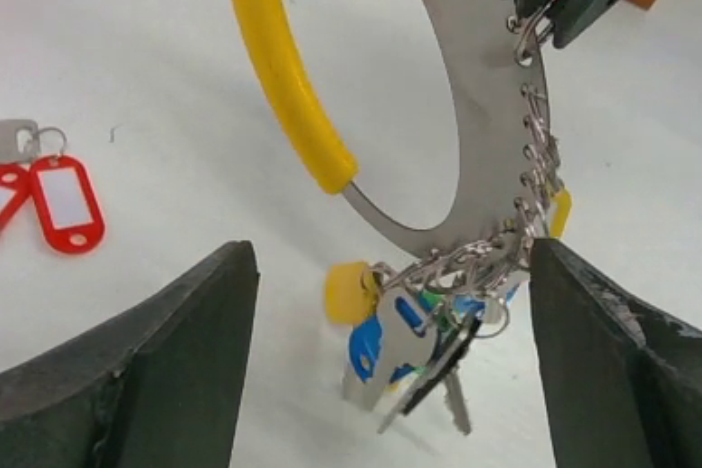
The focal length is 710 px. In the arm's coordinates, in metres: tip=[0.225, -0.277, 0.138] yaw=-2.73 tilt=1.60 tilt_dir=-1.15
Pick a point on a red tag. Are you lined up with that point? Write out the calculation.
Red tag: at (71, 219)
Going straight down, the gripper lands at: (324, 458)
Error right in the picture ≈ -0.105 m
Error up in the picture ≈ 0.081 m
Picture right, in the arm's axes = (cos(yaw), sin(yaw)) = (cos(-2.73), sin(-2.73)) = (-0.916, -0.400)
Picture up, in the arm's axes = (-sin(yaw), cos(yaw)) = (0.400, -0.916)
Move = error right × picture right + error up × picture up = -0.105 × (-0.916, -0.400) + 0.081 × (0.400, -0.916) = (0.129, -0.032) m
Goal = tip + move = (0.225, -0.277) + (0.129, -0.032) = (0.354, -0.309) m
Length of the move = √(0.129² + (-0.032)²) = 0.133 m
Lined up (within 0.02 m)? 0.133 ≥ 0.02, so no
